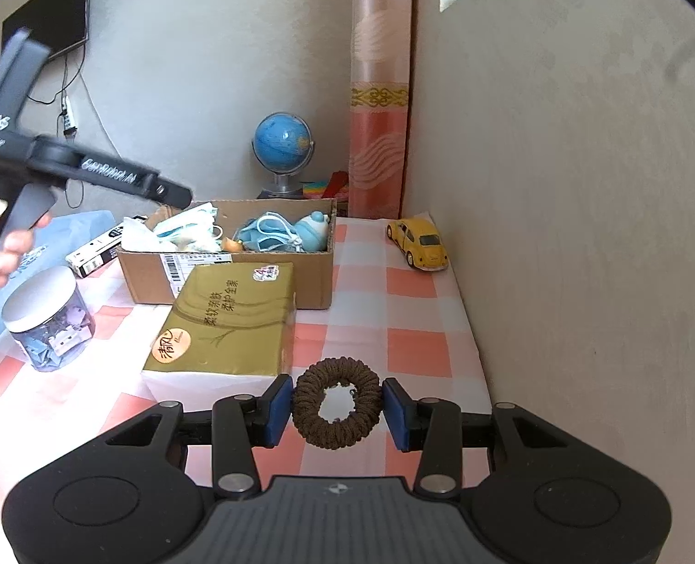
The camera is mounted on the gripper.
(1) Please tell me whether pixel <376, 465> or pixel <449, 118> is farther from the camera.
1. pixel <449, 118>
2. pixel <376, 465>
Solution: 1
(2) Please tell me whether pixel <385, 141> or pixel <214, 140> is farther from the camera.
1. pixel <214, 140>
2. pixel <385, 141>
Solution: 1
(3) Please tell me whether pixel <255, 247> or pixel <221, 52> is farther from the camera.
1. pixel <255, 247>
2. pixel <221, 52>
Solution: 2
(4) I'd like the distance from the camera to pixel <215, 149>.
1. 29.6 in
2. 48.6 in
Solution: 2
